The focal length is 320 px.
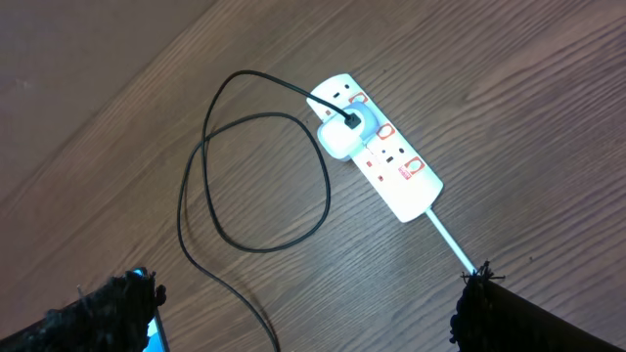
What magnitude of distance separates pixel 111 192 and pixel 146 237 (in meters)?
0.112

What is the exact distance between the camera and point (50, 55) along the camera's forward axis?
1.497 feet

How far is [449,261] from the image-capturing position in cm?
37.0

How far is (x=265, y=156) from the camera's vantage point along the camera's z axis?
461 mm

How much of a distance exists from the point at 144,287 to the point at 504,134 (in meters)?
0.398

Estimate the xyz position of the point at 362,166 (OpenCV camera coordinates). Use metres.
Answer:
(0.064, -0.010, 0.388)

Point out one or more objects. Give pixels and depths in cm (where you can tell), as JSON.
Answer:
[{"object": "white adapter", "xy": [339, 139], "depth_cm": 37.2}, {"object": "phone", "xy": [153, 335]}, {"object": "white socket", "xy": [391, 166], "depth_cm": 37.6}]

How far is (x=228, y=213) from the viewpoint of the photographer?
1.533 ft

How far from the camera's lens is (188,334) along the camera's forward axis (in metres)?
0.463

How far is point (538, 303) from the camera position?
13.28 inches

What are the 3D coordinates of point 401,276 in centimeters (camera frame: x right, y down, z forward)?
(11.1, 12.3, 38.4)

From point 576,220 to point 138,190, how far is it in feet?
1.973

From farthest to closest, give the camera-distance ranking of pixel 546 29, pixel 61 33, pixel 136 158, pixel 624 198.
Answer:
1. pixel 136 158
2. pixel 61 33
3. pixel 546 29
4. pixel 624 198

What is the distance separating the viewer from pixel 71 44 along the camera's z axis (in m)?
0.461

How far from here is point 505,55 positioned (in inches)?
14.88

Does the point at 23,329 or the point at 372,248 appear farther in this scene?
the point at 23,329

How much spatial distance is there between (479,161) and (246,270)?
33.4 cm

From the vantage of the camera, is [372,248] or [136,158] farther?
[136,158]
